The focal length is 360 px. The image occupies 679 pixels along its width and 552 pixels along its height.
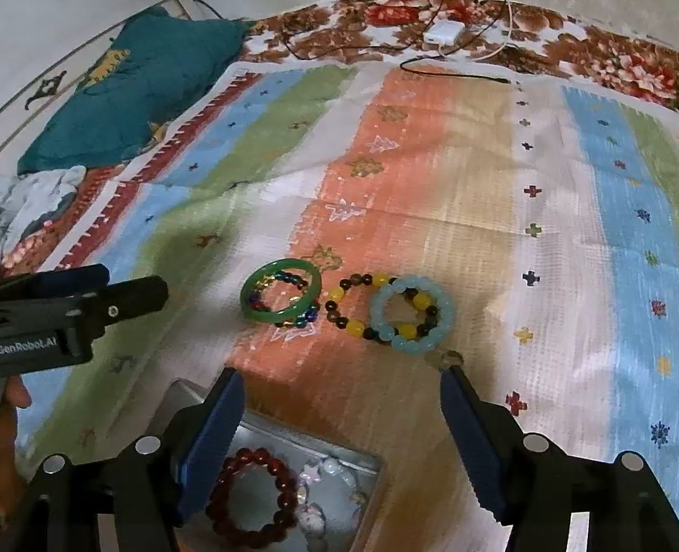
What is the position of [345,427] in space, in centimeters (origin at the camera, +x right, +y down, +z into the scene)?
(0.4, 10.6, 23.3)

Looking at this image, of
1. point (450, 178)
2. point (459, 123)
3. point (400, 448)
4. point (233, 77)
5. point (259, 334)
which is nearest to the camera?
point (400, 448)

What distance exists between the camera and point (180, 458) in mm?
70

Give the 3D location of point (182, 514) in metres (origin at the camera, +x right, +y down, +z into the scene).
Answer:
(-0.036, 0.053, 0.060)

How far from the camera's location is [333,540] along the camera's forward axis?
182mm

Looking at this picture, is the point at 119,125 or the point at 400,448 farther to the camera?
the point at 119,125

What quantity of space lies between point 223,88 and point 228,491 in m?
0.755

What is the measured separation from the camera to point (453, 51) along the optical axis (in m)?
0.606

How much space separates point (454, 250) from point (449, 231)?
0.080 feet

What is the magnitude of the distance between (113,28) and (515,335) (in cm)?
120.0

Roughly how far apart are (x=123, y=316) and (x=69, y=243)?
0.439 meters

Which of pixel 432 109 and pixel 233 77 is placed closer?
pixel 432 109

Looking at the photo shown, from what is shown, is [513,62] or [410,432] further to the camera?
[513,62]

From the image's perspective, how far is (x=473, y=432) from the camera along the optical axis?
0.085 meters

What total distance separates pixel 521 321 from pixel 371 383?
128 mm

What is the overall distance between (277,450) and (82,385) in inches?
8.72

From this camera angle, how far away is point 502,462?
0.068 meters

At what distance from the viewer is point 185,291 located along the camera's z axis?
33.3 cm

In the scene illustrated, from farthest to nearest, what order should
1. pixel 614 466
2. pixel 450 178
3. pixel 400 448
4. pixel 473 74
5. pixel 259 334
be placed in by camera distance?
pixel 473 74
pixel 450 178
pixel 259 334
pixel 400 448
pixel 614 466

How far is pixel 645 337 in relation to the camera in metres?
0.216

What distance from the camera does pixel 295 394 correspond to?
253 mm

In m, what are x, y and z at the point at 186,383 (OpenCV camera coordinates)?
(-0.096, 0.066, 0.201)

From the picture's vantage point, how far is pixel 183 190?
0.447 metres
